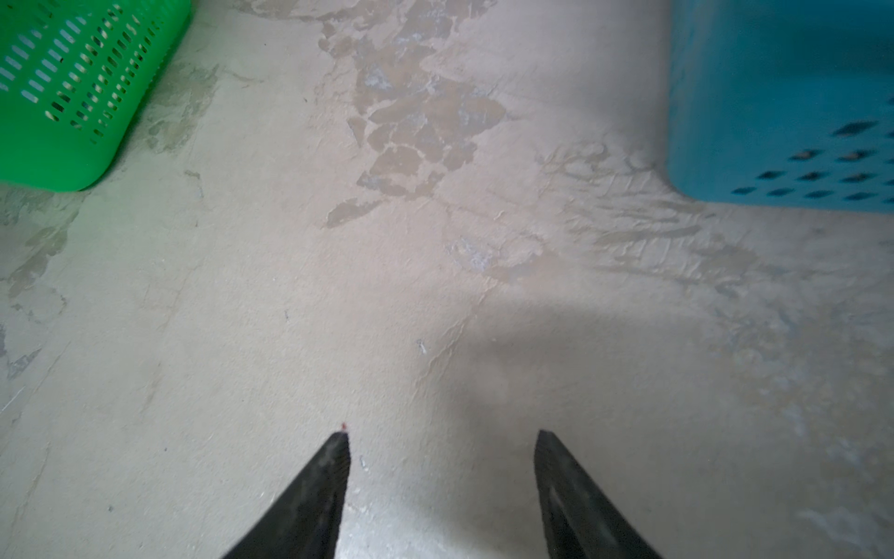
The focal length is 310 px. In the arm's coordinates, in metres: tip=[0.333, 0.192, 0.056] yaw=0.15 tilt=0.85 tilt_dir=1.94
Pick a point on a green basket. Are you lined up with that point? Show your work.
Green basket: at (82, 51)
Going straight down, the gripper lands at: (463, 439)
Gap right in the image ≈ -0.241 m
Gap up in the image ≈ 0.221 m
Image right, in the arm's axes = (cos(yaw), sin(yaw)) = (cos(0.15), sin(0.15)) = (0.989, 0.149)
Image up, in the arm's axes = (-sin(yaw), cos(yaw)) = (-0.149, 0.989)
Move = gap right * image right + gap up * image up = -0.241 * (0.989, 0.149) + 0.221 * (-0.149, 0.989) = (-0.271, 0.183) m
Goal = tip + move = (0.333, 0.192) + (-0.271, 0.183) = (0.062, 0.375) m
Distance to move = sqrt((-0.271)^2 + 0.183^2) = 0.327 m
Lined up (within 0.02 m)? 0.327 >= 0.02, so no
